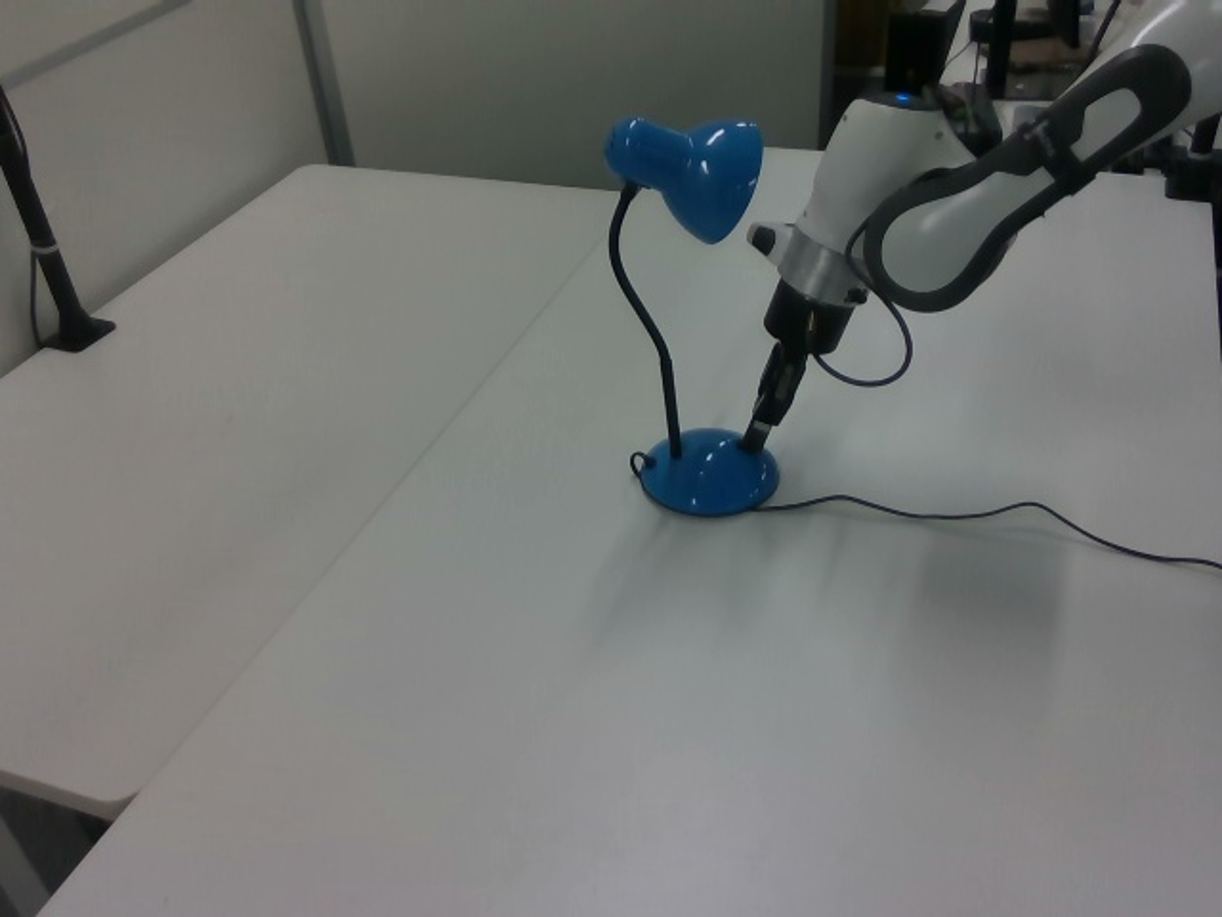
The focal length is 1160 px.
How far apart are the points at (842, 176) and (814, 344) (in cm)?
15.6
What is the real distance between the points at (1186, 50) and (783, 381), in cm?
41.5
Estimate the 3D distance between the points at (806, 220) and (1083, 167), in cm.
24.9
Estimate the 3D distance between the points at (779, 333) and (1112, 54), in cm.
35.6
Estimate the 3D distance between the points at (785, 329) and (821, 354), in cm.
4.2
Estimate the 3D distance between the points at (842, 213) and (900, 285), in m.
0.12
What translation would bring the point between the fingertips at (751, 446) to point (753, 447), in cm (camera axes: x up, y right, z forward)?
-0.2, 0.0, -1.4
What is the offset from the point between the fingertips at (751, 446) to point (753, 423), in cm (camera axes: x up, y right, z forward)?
2.2, -0.1, -2.1
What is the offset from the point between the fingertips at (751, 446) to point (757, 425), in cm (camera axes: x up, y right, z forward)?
2.0, 0.2, -2.8
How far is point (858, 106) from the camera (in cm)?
97.6
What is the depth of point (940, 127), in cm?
96.5
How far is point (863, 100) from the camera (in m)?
0.98
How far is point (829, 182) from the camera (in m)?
1.00
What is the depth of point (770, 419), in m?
1.11
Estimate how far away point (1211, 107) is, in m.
0.84
